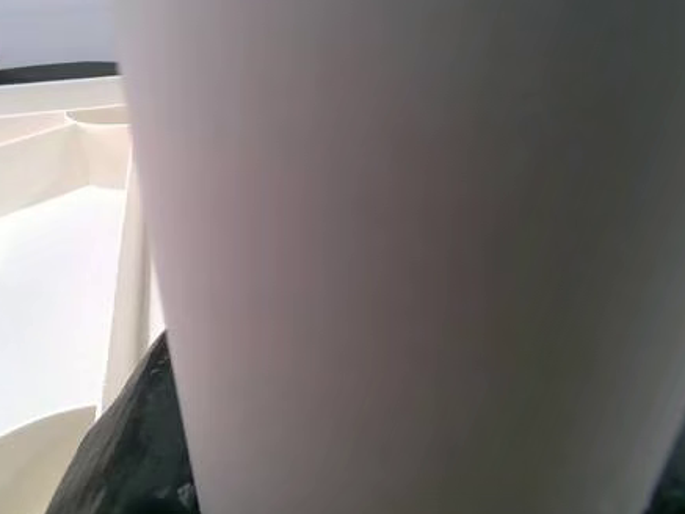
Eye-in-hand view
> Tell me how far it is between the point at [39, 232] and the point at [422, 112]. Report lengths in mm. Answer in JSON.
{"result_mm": 261}
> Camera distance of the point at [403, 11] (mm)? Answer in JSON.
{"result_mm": 40}
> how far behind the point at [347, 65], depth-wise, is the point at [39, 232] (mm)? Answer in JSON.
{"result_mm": 224}
